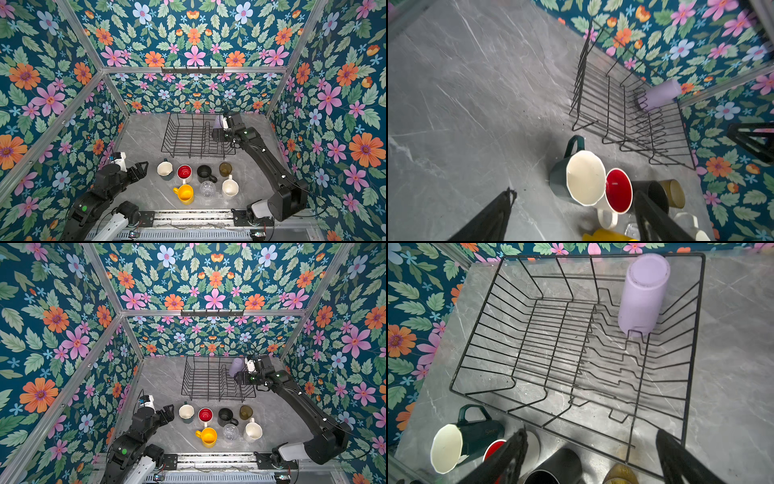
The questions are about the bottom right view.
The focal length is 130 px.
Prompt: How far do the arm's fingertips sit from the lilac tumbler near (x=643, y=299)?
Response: 0.194 m

